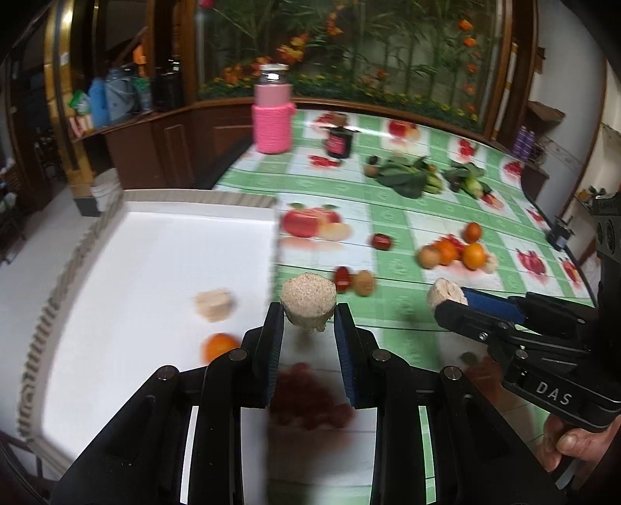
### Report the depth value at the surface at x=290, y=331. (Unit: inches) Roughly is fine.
8 in.

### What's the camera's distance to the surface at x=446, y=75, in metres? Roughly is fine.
0.93 m.

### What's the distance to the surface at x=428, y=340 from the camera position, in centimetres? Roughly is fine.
19 cm.

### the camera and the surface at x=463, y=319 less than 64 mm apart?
No.

